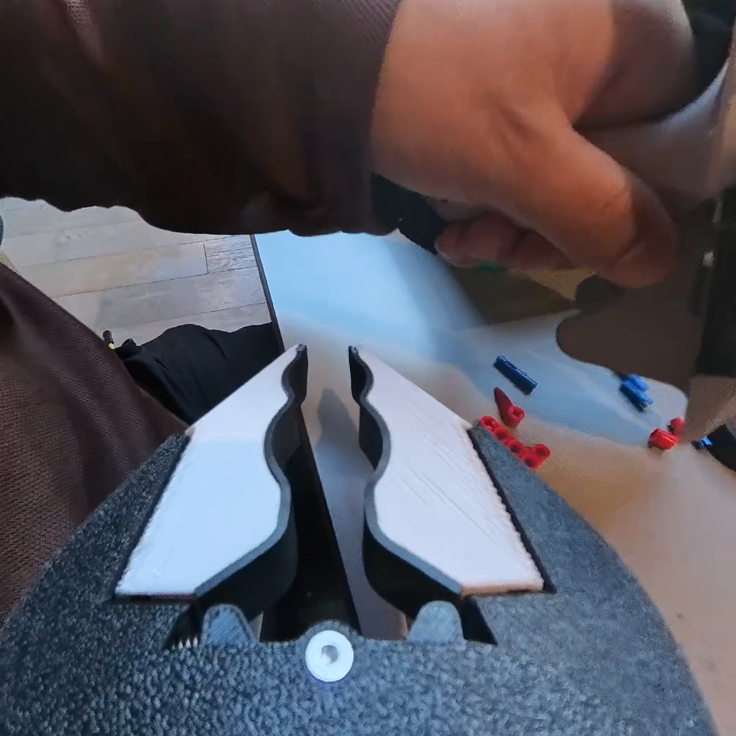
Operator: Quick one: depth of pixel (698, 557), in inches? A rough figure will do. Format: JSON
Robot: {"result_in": 7}
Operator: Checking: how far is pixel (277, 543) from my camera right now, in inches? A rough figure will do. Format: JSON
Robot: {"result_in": 3}
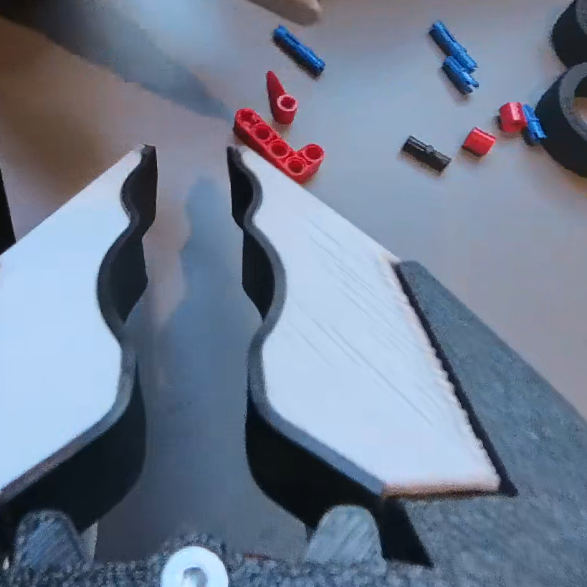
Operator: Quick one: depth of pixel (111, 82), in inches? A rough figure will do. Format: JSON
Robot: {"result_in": 7}
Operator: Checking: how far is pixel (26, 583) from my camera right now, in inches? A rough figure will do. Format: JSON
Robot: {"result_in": 2}
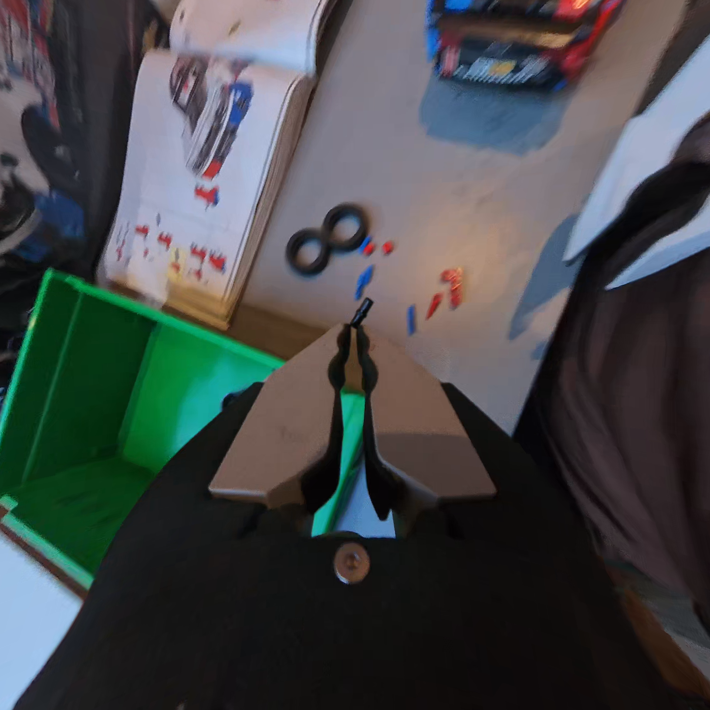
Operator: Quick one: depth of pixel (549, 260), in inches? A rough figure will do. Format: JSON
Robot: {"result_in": 10}
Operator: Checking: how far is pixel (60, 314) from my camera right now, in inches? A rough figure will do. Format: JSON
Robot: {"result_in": 11}
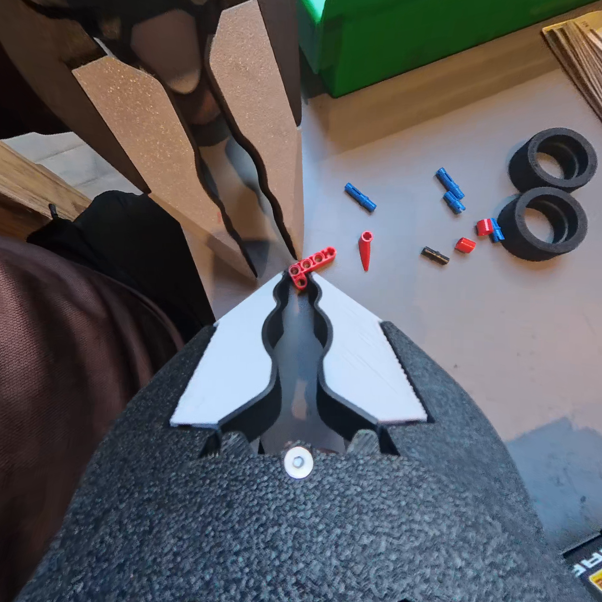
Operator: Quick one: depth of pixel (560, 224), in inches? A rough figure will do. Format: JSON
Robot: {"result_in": 6}
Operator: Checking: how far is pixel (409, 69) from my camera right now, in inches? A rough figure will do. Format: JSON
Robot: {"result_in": 7}
